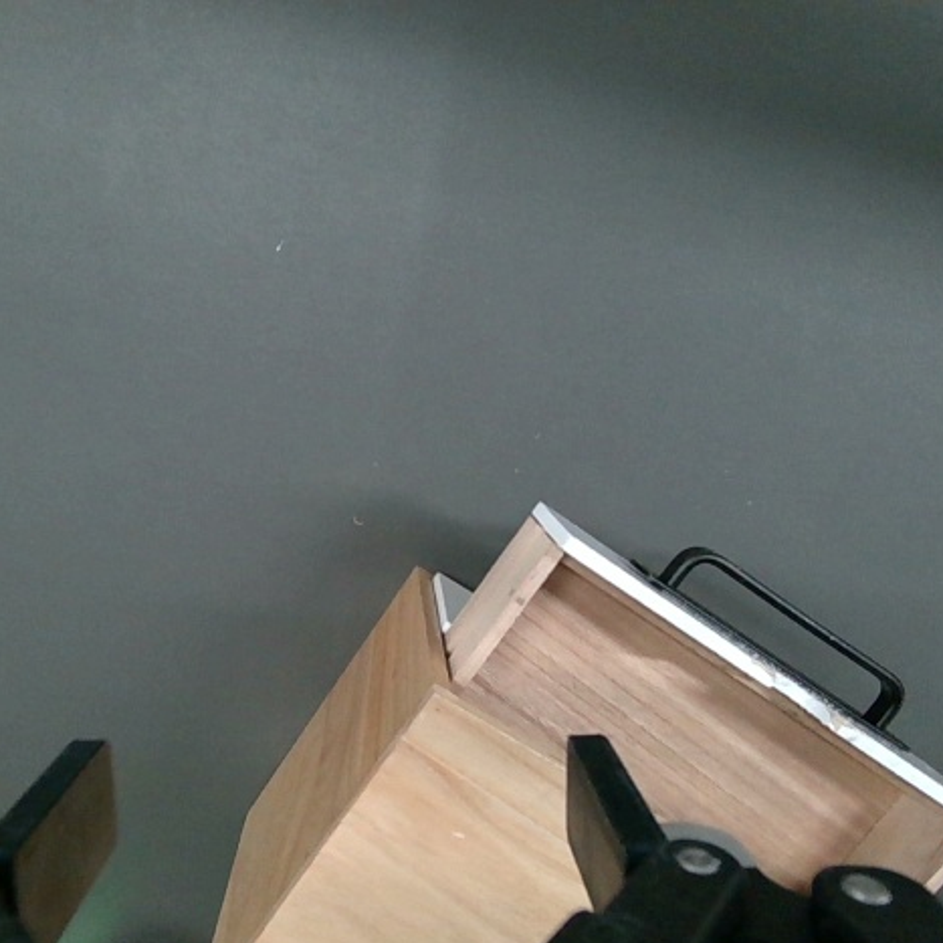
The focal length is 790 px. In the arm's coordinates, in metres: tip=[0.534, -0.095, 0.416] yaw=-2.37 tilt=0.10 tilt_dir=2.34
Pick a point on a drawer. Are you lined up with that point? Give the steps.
Drawer: at (707, 705)
Where the gripper would land: (378, 469)
Error right in the image ≈ 0.205 m
Error up in the image ≈ -0.132 m
Image right, in the arm's axes = (cos(yaw), sin(yaw)) = (cos(-2.37), sin(-2.37)) = (-0.717, -0.697)
Image up, in the arm's axes = (-sin(yaw), cos(yaw)) = (0.697, -0.717)
Move = error right × image right + error up × image up = 0.205 × (-0.717, -0.697) + (-0.132) × (0.697, -0.717) = (-0.239, -0.048) m
New position = tip + move = (0.534, -0.095) + (-0.239, -0.048) = (0.295, -0.143) m
Distance to move = √((-0.239)² + (-0.048)²) = 0.244 m
Lined up (within 0.02 m)? 0.244 ≥ 0.02, so no
